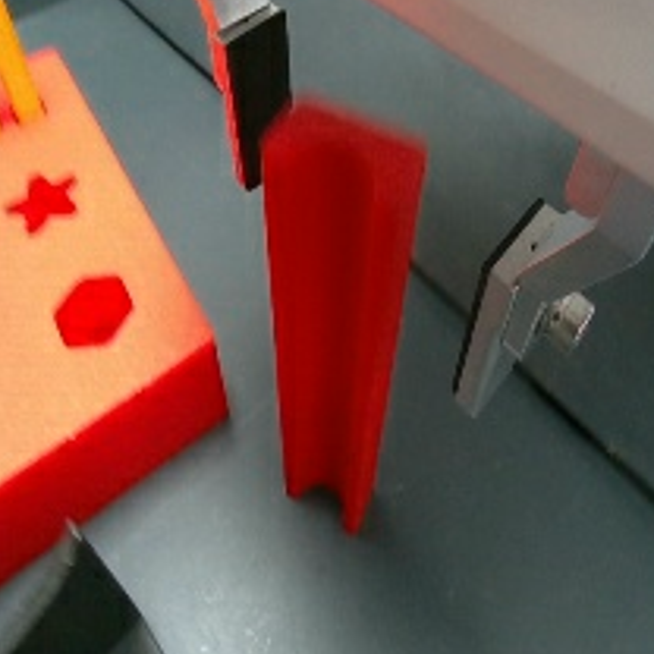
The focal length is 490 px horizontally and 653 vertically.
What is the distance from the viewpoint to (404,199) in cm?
12.0

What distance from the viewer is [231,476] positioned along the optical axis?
0.246 meters

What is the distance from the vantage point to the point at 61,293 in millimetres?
235

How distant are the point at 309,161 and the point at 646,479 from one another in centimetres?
21.6

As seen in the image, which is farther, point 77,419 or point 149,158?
point 149,158

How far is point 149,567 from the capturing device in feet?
0.734

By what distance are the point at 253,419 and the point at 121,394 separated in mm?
73

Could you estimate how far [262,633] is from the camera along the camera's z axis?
0.211m

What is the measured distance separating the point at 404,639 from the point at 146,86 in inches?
14.52

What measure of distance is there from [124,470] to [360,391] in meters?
0.131

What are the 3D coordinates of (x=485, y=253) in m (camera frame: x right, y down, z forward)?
(0.092, -0.032, 0.284)

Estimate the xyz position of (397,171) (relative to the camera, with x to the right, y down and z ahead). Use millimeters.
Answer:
(18, -29, 123)

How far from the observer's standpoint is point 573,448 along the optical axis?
0.257m

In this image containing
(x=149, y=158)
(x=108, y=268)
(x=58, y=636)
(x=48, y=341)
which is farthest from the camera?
(x=149, y=158)

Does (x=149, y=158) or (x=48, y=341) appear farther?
(x=149, y=158)

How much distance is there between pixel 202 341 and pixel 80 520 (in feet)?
0.289

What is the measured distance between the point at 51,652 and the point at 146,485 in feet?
0.258

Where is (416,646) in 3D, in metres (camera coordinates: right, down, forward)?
(0.039, 0.105, 0.209)

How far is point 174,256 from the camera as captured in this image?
0.319 metres

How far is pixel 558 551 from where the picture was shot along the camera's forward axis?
0.230 metres

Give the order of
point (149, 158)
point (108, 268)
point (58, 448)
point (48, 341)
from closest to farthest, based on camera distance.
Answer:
point (58, 448)
point (48, 341)
point (108, 268)
point (149, 158)

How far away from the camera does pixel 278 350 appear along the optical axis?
0.565 ft

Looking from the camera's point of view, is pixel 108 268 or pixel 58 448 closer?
pixel 58 448
